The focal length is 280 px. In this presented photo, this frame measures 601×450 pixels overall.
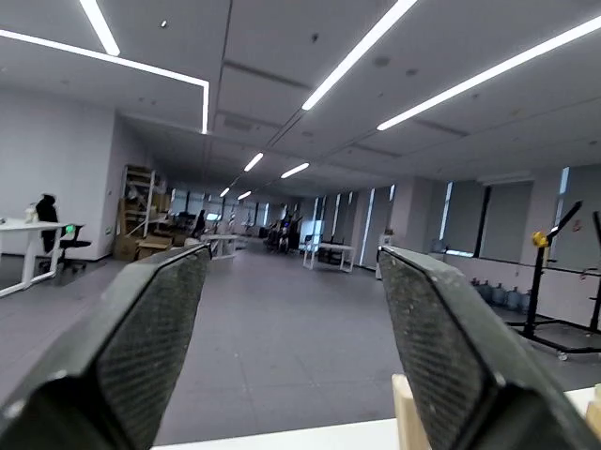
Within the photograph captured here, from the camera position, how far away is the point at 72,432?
48 millimetres

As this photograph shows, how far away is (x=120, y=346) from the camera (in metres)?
0.055

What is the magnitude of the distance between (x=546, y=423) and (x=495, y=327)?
1.7 cm

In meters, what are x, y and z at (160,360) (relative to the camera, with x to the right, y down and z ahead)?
(-0.034, 0.029, 0.069)

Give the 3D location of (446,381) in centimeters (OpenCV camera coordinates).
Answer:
(3.1, 3.0, 6.0)

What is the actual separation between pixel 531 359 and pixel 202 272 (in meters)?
0.088

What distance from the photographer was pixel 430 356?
2.58 inches

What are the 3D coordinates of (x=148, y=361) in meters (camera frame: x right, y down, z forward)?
(-0.034, 0.028, 0.064)

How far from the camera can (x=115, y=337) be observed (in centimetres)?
5.4

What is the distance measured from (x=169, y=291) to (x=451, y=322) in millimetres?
66

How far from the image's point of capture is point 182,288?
0.267 ft

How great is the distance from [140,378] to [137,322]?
0.040 feet

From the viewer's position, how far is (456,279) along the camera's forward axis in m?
0.067

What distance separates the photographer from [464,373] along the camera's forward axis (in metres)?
0.054

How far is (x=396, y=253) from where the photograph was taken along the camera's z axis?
84 mm

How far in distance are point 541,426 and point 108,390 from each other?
0.240ft

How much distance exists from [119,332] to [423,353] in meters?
0.067

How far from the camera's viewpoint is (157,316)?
0.068m
